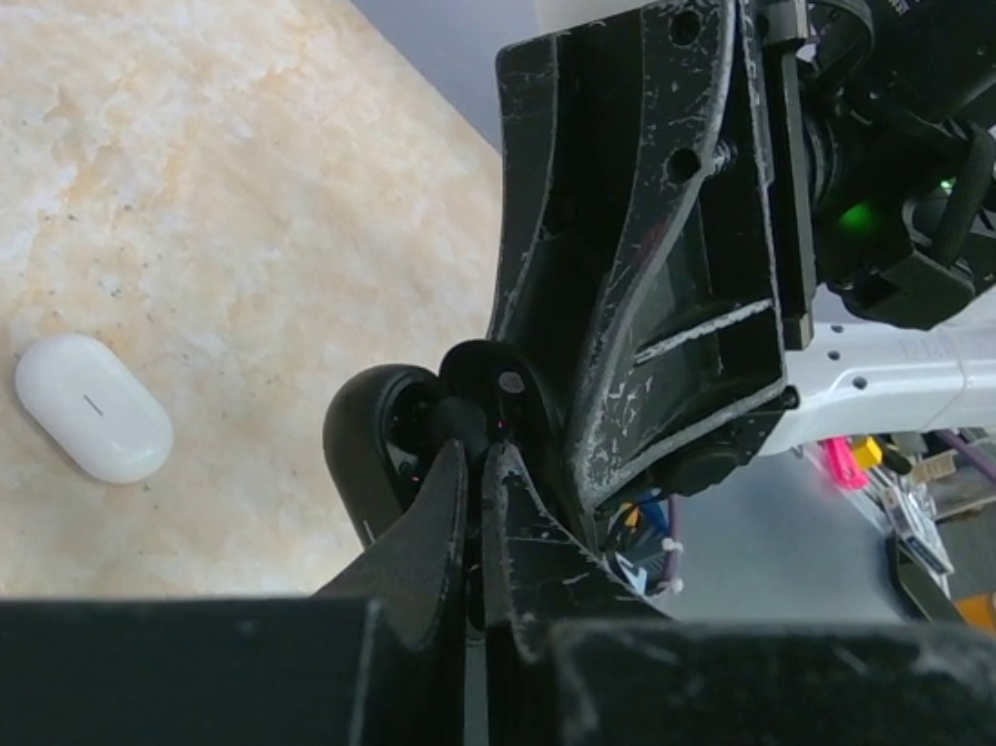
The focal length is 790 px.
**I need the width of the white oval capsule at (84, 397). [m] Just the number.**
0.038

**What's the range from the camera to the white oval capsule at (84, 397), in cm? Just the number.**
30.1

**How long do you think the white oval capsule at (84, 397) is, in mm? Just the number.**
67

